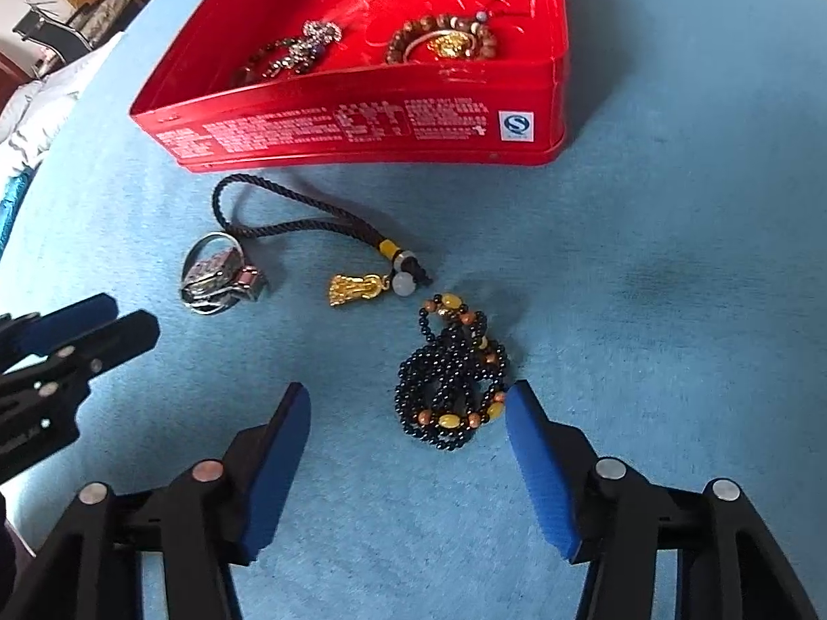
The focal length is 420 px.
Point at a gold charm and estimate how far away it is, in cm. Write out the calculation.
Position in the image: (345, 289)
Endpoints: (328, 290), (384, 290)
Apparent span = 384 − 328 = 56 px
Real span ≈ 2.7 cm
Depth = focal length × real span ÷ apparent span = 420 × 2.7 ÷ 56 = 20.2 cm
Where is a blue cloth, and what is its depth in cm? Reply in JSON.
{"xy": [718, 286], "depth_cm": 15.1}
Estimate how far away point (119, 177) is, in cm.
28.1
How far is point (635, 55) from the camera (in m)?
0.20
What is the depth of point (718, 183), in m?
0.17
